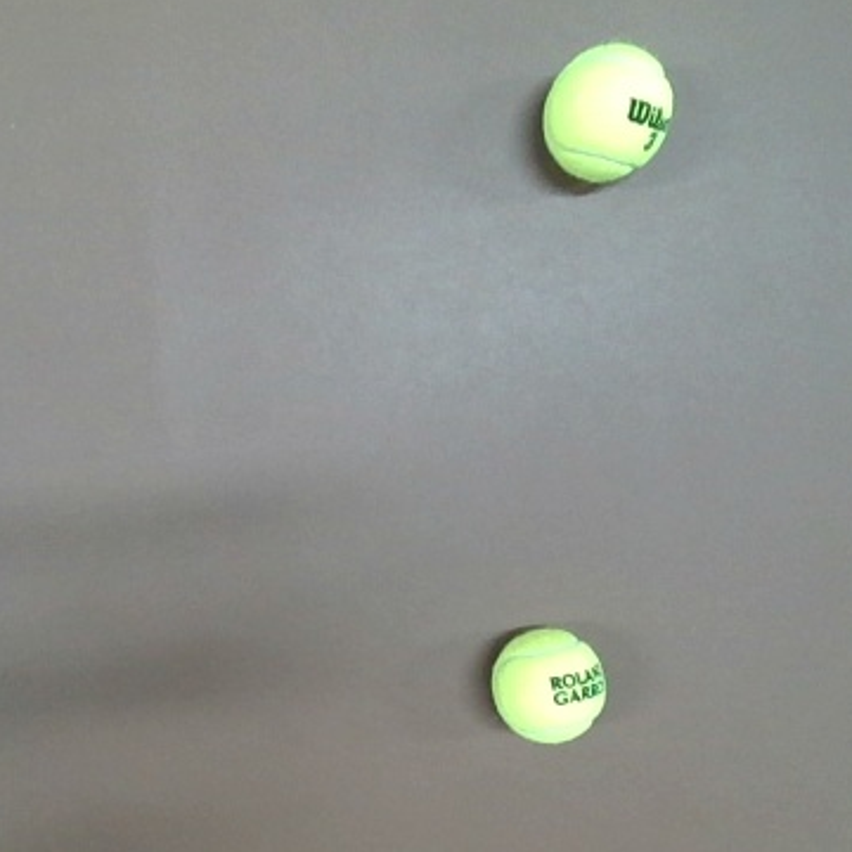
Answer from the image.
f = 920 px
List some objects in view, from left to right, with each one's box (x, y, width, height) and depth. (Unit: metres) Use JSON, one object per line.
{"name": "yellow tennis ball", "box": [492, 627, 114, 116], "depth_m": 0.523}
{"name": "yellow tennis ball", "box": [542, 43, 132, 142], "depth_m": 0.466}

